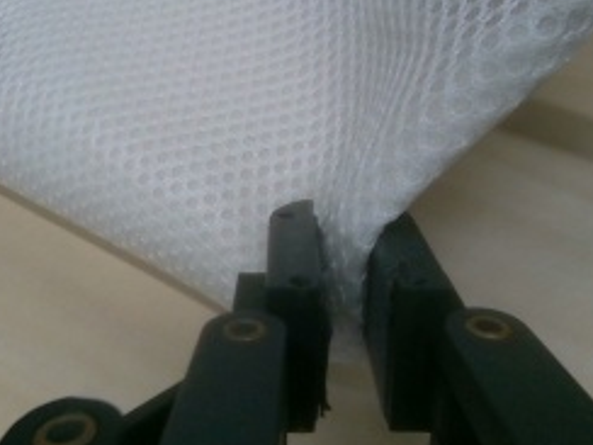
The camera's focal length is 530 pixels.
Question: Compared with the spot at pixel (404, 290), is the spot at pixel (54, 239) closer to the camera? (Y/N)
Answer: N

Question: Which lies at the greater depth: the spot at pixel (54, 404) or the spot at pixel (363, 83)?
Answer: As for the spot at pixel (54, 404) and the spot at pixel (363, 83), the farther away is the spot at pixel (363, 83).

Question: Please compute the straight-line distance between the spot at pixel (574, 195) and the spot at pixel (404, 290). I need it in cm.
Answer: The 3D distance between the spot at pixel (574, 195) and the spot at pixel (404, 290) comes to 7.7 cm.

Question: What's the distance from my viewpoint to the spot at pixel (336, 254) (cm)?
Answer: The spot at pixel (336, 254) sits 9.2 cm from the camera.

